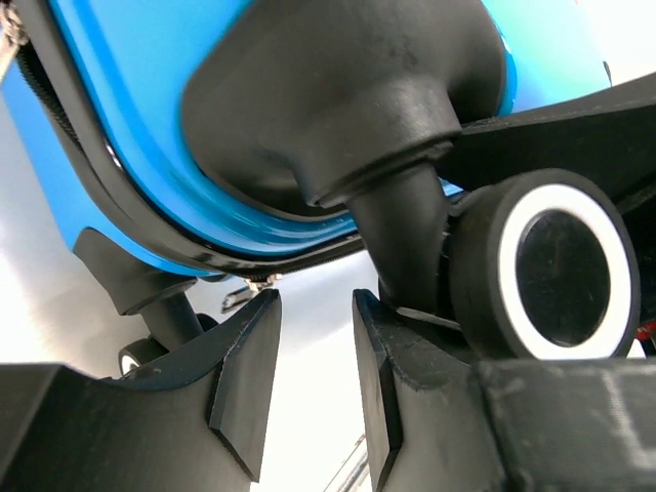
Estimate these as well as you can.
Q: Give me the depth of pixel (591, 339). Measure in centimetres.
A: About 10.4 cm.
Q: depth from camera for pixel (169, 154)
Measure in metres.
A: About 0.110 m from the camera.
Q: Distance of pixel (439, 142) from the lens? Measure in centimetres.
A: Its depth is about 9.4 cm.
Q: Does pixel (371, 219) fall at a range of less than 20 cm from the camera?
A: yes
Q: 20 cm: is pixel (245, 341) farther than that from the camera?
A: no
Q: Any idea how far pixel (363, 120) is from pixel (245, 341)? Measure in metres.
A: The distance is about 0.057 m.
